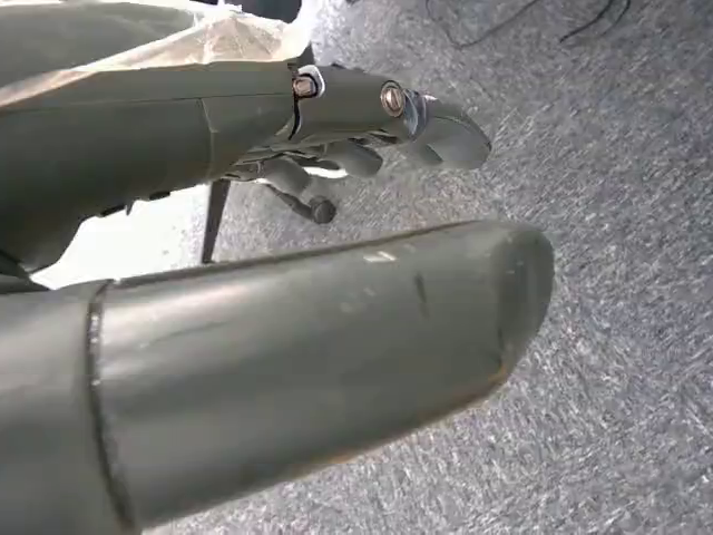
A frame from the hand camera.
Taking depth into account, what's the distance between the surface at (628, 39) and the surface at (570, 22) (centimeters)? 10.7 centimeters
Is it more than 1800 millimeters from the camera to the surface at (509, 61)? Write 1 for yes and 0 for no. 0
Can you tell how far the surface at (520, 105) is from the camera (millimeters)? 721 millimeters
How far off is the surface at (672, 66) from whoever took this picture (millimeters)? 591 millimeters
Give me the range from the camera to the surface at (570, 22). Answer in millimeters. 719 millimeters
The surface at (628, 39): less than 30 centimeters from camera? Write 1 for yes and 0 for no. 0
